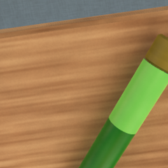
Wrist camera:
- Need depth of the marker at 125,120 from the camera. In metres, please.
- Depth: 0.121 m.
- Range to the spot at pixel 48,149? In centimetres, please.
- About 14.5 cm from the camera.
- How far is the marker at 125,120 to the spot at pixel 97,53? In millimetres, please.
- Approximately 33 mm.
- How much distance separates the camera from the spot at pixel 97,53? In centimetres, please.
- I'd say 12.8 cm.
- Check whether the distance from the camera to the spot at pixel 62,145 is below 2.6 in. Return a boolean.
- False
